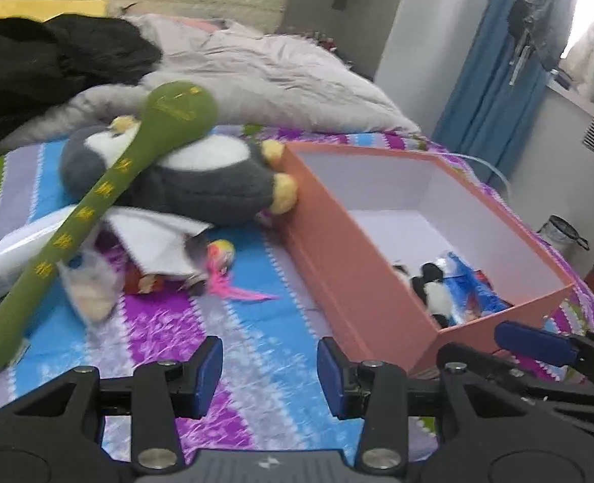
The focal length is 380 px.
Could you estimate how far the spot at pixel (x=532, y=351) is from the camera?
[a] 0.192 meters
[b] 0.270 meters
a
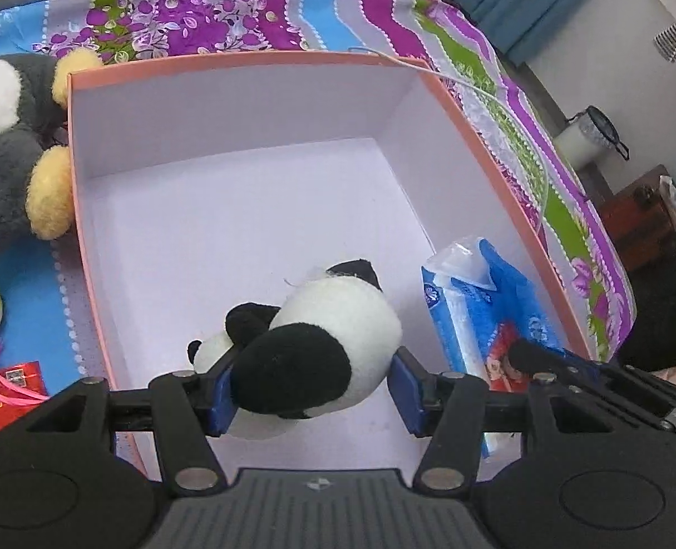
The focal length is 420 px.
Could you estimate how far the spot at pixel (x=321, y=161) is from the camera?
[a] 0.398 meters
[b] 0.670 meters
a
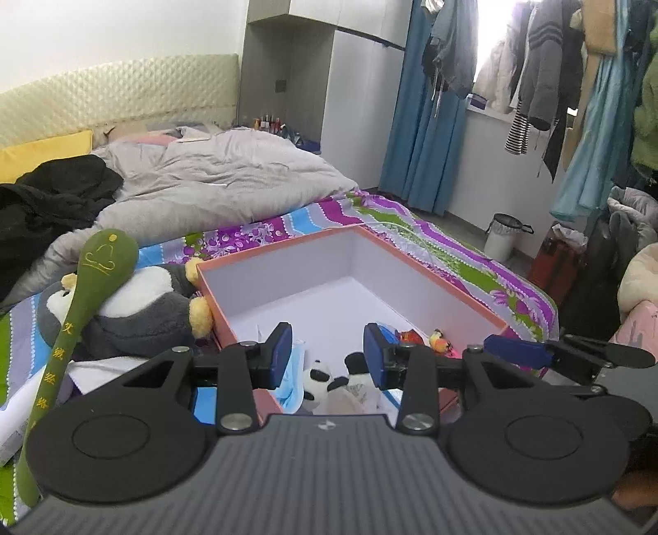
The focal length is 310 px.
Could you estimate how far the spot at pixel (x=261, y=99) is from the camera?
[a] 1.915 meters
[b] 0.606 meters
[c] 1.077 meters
a
